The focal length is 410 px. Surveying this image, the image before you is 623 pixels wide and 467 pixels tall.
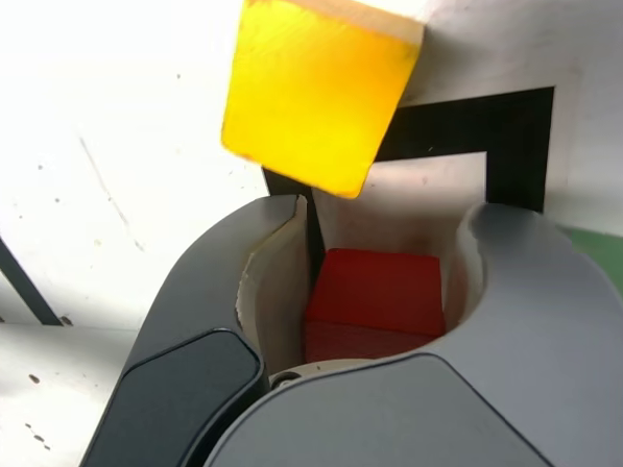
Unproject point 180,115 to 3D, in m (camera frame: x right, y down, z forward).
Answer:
(-0.050, -0.045, 0.153)

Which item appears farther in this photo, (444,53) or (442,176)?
(442,176)

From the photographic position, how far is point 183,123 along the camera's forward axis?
155 mm

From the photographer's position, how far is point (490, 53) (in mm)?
118

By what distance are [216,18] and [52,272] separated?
179mm

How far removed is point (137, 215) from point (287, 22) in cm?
13.0

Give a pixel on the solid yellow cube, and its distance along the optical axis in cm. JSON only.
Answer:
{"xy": [315, 91], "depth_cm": 9.5}

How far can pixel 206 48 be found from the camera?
0.137 meters

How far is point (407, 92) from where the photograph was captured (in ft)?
0.424

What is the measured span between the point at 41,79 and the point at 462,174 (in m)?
0.166

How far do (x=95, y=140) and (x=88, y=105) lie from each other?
0.015 m

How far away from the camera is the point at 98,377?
0.932 feet

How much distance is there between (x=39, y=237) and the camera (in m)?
0.214

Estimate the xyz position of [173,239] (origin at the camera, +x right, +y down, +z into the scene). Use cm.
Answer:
(-6.5, 0.3, 19.0)

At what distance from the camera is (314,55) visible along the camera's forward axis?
0.091 metres

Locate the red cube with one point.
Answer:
[377, 288]

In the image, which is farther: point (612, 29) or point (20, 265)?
point (20, 265)

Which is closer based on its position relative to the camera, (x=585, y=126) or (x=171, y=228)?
(x=585, y=126)

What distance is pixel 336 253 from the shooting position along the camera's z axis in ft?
0.508
